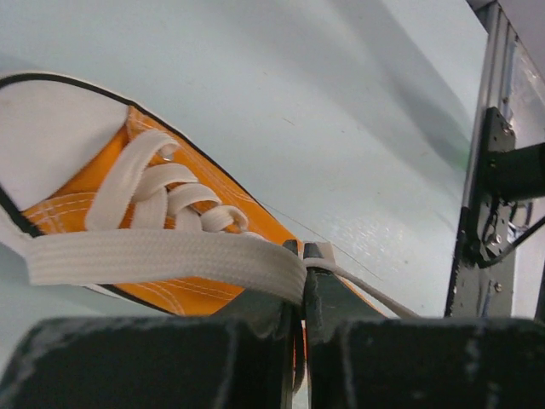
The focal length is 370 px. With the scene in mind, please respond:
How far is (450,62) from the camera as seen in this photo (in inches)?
16.92

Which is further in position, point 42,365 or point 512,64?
point 512,64

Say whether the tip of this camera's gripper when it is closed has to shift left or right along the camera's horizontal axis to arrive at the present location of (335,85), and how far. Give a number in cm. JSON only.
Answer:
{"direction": "right", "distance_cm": 4.3}

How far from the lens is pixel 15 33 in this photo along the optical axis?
186 millimetres

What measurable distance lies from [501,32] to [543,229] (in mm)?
312

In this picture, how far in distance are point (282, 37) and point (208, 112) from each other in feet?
0.32

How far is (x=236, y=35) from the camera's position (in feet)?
0.85

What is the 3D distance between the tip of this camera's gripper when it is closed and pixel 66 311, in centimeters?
11.6

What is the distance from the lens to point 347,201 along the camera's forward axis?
29.5 cm

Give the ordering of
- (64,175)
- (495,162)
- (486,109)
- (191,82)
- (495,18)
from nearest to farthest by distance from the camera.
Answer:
(64,175), (191,82), (495,162), (486,109), (495,18)

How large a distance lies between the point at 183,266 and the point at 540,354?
72 mm

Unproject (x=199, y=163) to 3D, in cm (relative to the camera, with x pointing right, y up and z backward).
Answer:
(-3.6, 2.1, -18.9)

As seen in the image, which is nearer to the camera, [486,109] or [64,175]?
[64,175]

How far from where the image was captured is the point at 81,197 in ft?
0.48

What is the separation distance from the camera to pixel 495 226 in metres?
0.40

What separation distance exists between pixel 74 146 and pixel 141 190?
30 mm

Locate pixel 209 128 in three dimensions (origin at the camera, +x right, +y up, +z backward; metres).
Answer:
(-0.039, 0.048, -0.235)

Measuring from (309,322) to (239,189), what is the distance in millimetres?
137

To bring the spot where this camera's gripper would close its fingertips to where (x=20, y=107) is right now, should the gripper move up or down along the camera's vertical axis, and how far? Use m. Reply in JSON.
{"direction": "up", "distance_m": 0.054}

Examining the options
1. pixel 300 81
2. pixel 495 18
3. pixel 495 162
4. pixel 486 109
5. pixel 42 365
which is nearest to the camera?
pixel 42 365

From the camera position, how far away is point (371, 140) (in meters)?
0.32

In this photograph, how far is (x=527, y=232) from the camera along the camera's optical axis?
36.7cm

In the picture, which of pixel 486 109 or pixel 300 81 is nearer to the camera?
pixel 300 81

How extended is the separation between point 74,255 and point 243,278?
0.04 m

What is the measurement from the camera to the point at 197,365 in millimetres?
32

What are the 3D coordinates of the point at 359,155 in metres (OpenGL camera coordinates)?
(0.076, 0.042, -0.311)

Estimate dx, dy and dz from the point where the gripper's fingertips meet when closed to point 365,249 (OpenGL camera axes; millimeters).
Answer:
(66, -19, -148)
